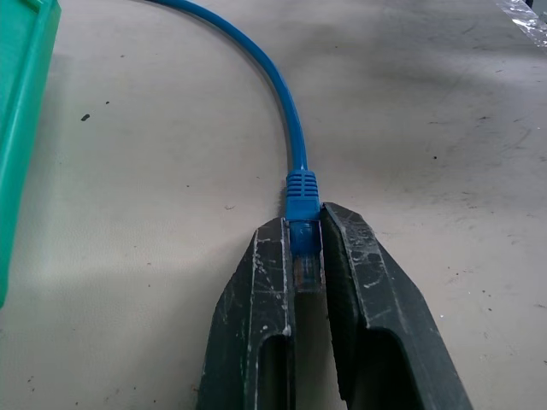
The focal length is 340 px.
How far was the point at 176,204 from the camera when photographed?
11.0cm

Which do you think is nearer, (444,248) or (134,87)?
(444,248)

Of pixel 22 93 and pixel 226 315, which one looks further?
pixel 22 93

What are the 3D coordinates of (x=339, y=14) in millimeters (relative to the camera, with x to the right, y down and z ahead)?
(37, -107, 185)

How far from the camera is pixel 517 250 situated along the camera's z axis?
0.10 m

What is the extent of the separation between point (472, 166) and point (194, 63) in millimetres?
125

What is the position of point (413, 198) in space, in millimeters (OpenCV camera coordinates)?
(48, -3, 115)

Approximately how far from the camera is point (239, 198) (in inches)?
4.41

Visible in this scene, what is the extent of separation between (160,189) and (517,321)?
114mm

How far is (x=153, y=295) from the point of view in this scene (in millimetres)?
93

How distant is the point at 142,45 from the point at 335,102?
9.7cm

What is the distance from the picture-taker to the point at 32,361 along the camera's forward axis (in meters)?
0.08

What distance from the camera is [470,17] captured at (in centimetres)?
19.3

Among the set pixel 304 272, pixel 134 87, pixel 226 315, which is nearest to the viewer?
pixel 226 315

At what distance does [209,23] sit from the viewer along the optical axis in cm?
17.4

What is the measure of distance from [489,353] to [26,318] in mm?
122

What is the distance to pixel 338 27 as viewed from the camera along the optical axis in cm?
17.7

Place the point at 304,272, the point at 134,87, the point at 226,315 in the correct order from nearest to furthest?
the point at 226,315 < the point at 304,272 < the point at 134,87

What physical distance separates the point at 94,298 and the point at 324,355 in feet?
0.21

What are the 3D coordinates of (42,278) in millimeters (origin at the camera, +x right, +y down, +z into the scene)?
(-66, 20, 94)

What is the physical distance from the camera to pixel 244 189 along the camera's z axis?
114 millimetres

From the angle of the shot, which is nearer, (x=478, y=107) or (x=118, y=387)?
(x=118, y=387)

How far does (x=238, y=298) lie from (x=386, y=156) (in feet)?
0.28
